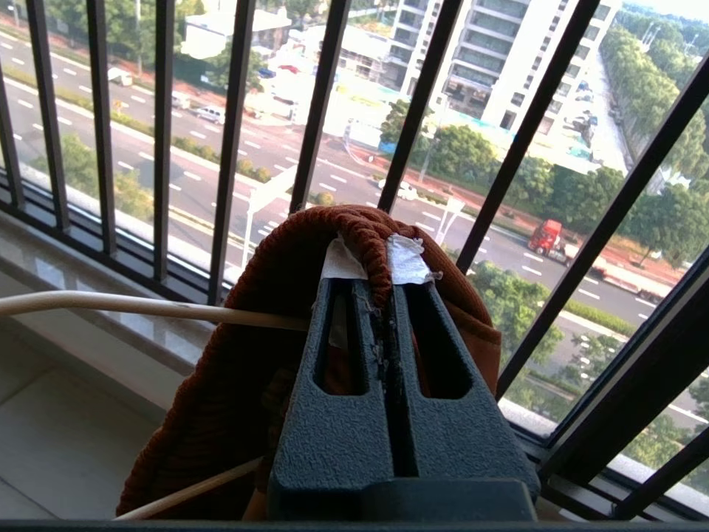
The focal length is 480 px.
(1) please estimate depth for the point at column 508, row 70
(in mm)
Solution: about 527 millimeters
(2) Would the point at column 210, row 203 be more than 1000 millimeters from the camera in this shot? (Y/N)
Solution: N
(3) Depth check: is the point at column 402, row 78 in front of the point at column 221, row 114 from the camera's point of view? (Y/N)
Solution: Y
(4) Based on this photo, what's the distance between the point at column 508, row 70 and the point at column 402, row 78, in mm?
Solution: about 121 millimeters
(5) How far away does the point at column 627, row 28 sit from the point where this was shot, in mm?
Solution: about 468 millimeters
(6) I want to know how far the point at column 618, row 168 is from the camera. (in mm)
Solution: about 542 millimeters
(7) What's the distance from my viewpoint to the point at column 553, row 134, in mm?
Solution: about 545 millimeters
